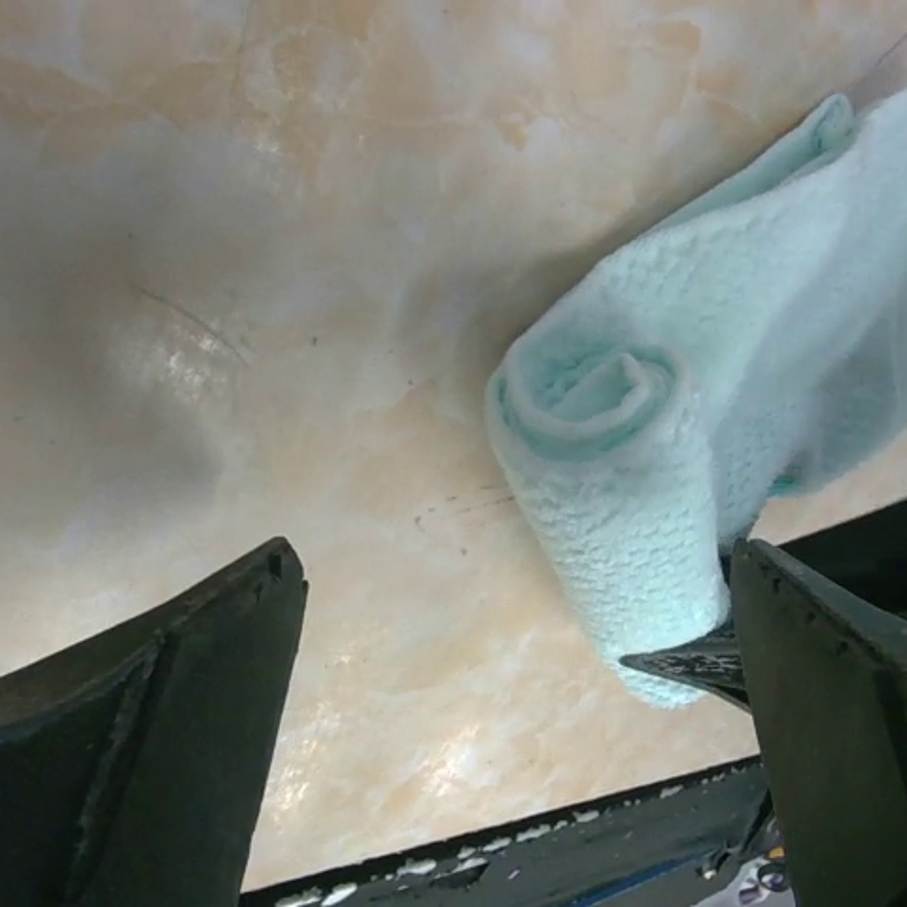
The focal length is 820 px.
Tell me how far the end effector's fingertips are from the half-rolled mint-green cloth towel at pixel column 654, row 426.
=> Around 1.5 inches, I'd say.
